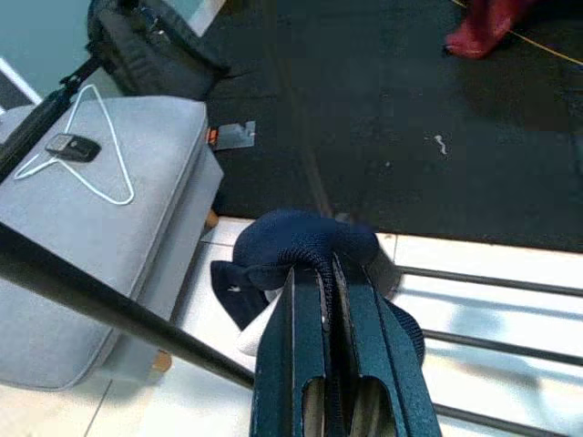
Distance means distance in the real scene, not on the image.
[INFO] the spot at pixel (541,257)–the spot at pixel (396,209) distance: 30 cm.
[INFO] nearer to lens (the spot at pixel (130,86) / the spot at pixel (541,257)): The spot at pixel (541,257).
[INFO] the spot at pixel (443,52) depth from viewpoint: 114 cm.
